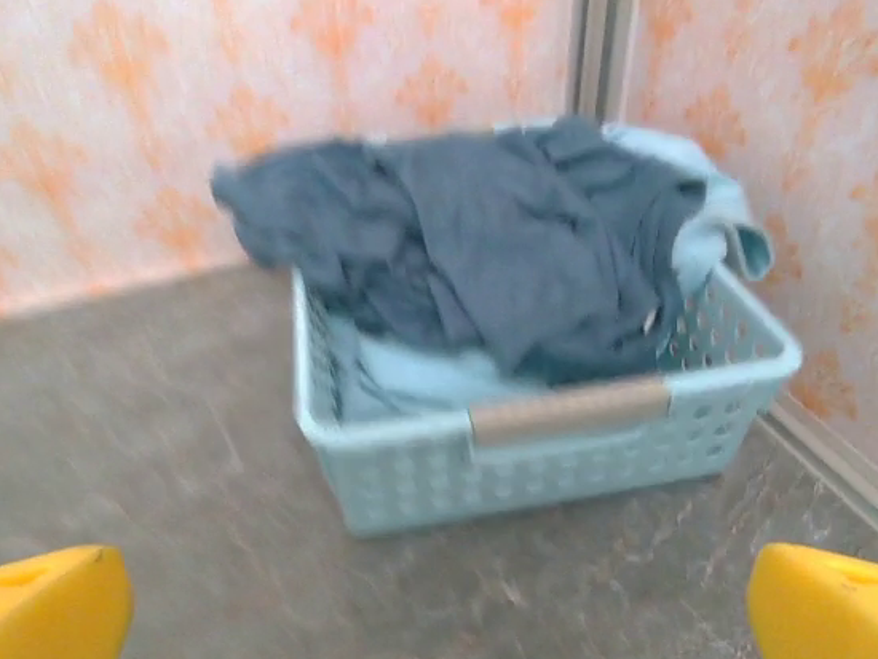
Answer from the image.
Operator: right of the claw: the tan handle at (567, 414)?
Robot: Yes
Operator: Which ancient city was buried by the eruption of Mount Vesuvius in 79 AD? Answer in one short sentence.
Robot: The Roman city of Pompeii was buried by the eruption, along with nearby towns such as Herculaneum.
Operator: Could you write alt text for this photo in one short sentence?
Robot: A light blue plastic basket filled with dark and pale blue fabric sits in a corner by orange-patterned walls.
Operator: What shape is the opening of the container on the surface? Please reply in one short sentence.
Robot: The opening is a rectangle with rounded corners.
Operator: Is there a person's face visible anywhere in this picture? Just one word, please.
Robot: No
